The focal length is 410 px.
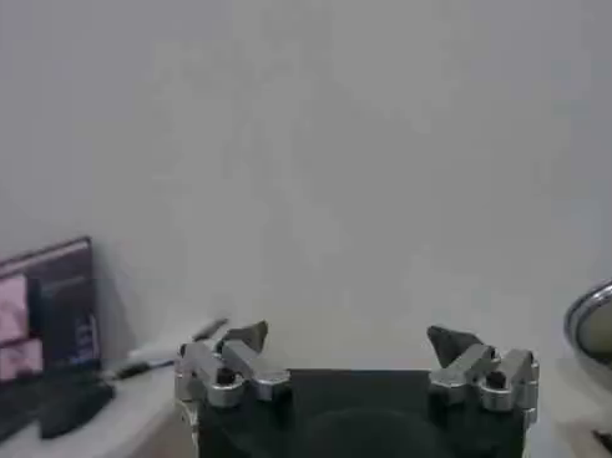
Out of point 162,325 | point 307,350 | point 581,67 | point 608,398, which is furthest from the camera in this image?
point 162,325

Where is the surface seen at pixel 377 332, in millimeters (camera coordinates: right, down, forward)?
(123, 178, 696)

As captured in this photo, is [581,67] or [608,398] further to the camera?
[581,67]

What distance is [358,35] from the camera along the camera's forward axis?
0.676 meters

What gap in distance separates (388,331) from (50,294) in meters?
0.640

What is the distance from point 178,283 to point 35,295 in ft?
0.941

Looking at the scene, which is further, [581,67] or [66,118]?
[66,118]

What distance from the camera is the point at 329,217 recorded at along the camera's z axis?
2.319 ft

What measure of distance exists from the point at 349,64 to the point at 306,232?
0.956 ft

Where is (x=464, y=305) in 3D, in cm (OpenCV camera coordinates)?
(26.0, 12.6, 65.8)

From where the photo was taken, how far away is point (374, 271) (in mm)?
692

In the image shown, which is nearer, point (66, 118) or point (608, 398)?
point (608, 398)

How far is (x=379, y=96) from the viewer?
674 mm

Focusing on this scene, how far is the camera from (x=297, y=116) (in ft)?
2.333

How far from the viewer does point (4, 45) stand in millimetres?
853

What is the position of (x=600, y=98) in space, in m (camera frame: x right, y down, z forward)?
(0.441, -0.195, 0.586)

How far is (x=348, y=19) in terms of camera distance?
0.679 m

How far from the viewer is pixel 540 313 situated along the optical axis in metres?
0.628

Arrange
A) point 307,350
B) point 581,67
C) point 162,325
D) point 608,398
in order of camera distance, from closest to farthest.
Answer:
point 608,398 < point 581,67 < point 307,350 < point 162,325

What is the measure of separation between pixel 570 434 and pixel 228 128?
2.143 feet

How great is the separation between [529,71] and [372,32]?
0.254 m

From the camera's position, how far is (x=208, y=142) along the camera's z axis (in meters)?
0.755

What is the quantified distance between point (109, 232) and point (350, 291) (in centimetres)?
48.1
